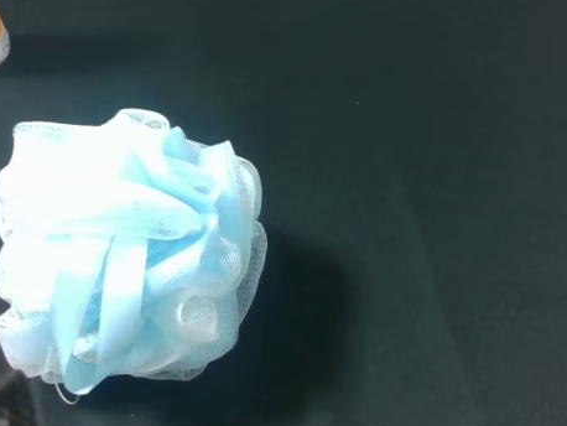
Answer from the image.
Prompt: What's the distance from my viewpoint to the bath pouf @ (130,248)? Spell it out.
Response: Thirty-one centimetres

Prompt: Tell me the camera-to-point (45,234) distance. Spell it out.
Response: Thirty-two centimetres

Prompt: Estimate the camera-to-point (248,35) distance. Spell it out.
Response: Fifty-five centimetres

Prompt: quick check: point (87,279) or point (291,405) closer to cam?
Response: Point (87,279)

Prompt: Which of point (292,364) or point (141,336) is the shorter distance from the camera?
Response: Point (141,336)

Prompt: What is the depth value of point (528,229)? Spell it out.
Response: Forty-three centimetres

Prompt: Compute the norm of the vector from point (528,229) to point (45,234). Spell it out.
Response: Twenty-six centimetres

